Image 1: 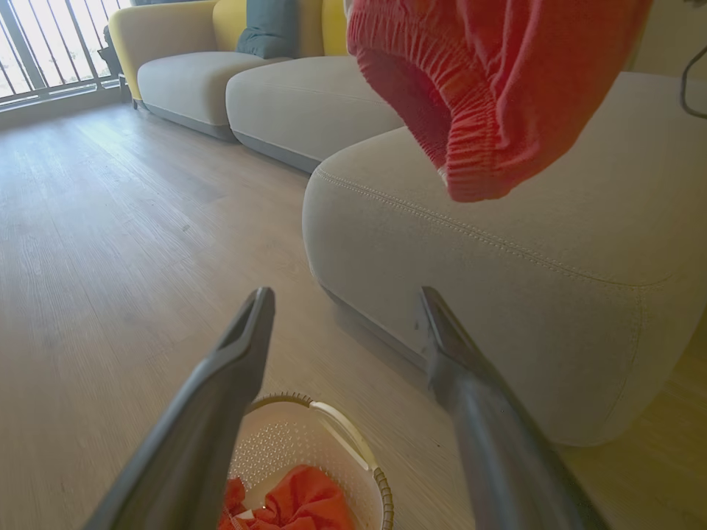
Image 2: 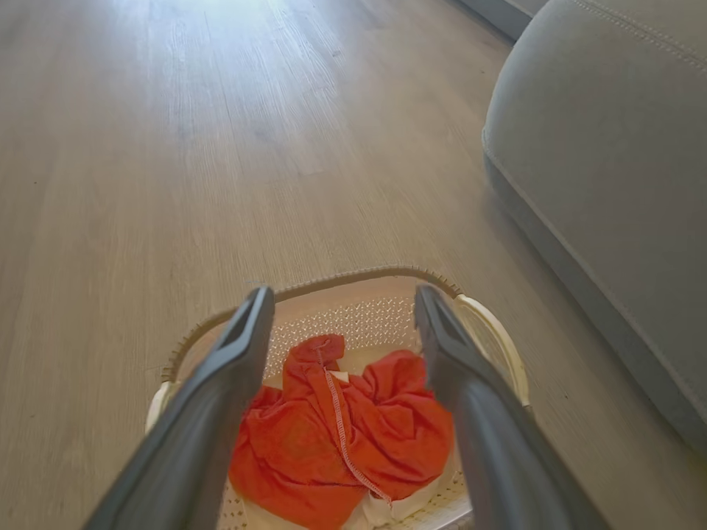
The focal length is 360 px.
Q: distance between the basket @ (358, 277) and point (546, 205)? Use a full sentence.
Going straight from the basket @ (358, 277) to point (546, 205) covers 274 millimetres.
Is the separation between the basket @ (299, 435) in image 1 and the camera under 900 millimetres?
yes
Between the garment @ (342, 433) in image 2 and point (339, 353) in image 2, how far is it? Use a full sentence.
Taking depth into account, point (339, 353) in image 2 and the garment @ (342, 433) in image 2 are 94 millimetres apart.
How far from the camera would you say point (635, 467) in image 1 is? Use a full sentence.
In camera coordinates, point (635, 467) in image 1 has a depth of 514 millimetres.
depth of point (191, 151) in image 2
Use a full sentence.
The camera is separated from point (191, 151) in image 2 by 718 millimetres.
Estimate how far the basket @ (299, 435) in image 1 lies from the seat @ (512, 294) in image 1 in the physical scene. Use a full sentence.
The distance separating the seat @ (512, 294) in image 1 and the basket @ (299, 435) in image 1 is roughly 335 millimetres.
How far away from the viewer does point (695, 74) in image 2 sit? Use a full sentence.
Measured from the camera, point (695, 74) in image 2 is 285 millimetres away.
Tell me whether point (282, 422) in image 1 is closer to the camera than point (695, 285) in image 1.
no
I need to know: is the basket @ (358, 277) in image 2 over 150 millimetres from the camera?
yes
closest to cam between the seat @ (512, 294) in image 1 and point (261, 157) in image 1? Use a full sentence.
Of the seat @ (512, 294) in image 1 and point (261, 157) in image 1, the camera is closer to the seat @ (512, 294) in image 1.
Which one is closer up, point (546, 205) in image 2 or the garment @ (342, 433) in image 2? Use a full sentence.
Of point (546, 205) in image 2 and the garment @ (342, 433) in image 2, nearest the camera position is the garment @ (342, 433) in image 2.
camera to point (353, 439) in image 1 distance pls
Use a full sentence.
The z-distance from the camera to point (353, 439) in image 1 is 408 millimetres.
